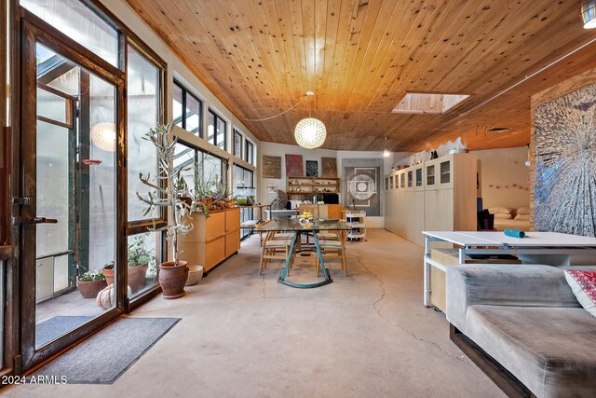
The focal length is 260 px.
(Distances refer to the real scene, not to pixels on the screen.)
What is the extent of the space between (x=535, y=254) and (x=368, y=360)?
1.65 m

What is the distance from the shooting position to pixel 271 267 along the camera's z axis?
436cm

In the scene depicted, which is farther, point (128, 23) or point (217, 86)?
point (217, 86)

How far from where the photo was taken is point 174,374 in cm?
164

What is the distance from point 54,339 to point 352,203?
847 cm

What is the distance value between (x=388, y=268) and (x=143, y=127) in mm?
3939

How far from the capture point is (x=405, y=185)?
24.0 ft

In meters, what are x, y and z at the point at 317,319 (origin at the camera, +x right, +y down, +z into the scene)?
(0.17, 1.10, 2.42)

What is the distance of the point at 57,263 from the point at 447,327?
12.6ft

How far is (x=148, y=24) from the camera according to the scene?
2.93 metres

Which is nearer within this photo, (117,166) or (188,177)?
(117,166)

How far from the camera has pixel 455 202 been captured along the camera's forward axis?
4680 mm

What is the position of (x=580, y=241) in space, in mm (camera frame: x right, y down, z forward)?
(2186, 331, 2047)

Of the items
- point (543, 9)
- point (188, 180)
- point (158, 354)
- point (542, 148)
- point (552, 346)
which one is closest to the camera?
point (552, 346)

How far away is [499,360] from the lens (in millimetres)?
1400

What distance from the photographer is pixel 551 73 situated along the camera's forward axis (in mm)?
3658

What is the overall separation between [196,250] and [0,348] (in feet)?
7.02

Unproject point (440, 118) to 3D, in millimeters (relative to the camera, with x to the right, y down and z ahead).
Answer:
(3086, -1740, 5750)

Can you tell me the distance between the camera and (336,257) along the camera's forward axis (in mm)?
3943

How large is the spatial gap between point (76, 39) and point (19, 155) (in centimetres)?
115

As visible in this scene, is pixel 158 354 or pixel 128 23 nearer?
pixel 158 354

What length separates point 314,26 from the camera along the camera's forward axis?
272cm

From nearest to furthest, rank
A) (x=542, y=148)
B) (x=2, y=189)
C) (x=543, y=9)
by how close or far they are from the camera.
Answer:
(x=2, y=189) < (x=543, y=9) < (x=542, y=148)
